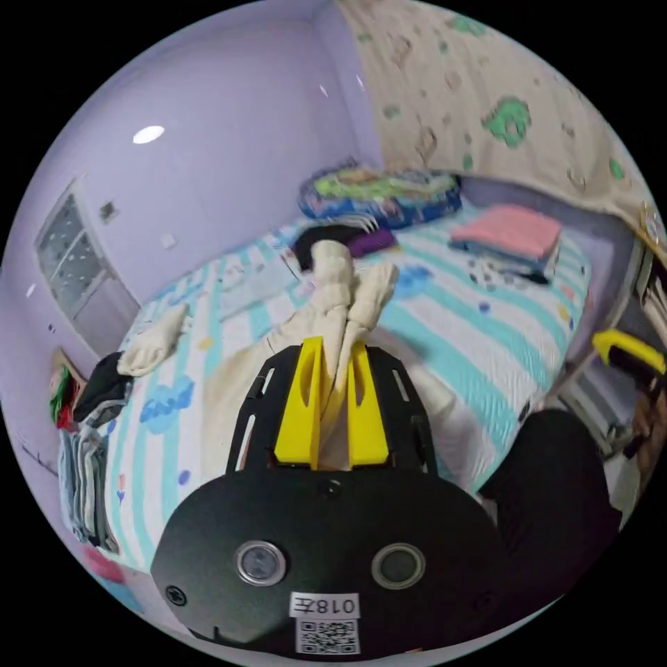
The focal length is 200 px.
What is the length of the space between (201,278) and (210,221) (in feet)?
1.91

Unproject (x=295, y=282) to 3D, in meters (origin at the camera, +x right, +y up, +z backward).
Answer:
(-0.153, 0.217, -0.724)

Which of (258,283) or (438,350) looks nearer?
(438,350)

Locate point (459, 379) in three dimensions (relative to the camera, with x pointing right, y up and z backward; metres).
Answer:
(0.224, -0.074, -0.306)

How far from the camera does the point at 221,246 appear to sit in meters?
1.48

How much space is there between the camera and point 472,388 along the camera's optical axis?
28.7 centimetres

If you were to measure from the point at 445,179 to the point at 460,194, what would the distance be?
177 millimetres

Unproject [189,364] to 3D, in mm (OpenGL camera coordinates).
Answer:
(-503, -88, -558)

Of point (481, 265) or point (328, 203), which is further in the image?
point (328, 203)

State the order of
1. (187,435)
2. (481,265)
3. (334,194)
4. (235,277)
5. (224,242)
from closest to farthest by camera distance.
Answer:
(187,435) < (481,265) < (235,277) < (334,194) < (224,242)

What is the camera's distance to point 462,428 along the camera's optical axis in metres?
0.25

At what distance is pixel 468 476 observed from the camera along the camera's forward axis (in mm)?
197

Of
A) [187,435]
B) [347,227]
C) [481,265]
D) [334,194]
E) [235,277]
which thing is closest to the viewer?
[187,435]

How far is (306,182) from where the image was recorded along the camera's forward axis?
4.703ft

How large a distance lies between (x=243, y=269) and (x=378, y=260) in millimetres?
809

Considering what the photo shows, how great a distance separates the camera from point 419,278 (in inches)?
23.04

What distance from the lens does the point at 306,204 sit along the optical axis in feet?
4.60

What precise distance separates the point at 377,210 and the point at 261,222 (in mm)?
1194

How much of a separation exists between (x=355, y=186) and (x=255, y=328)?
109.7 cm

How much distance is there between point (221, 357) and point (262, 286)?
356 mm

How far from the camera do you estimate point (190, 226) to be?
1.23 metres

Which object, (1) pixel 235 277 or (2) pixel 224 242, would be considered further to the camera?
(2) pixel 224 242

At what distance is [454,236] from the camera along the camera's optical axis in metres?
0.64
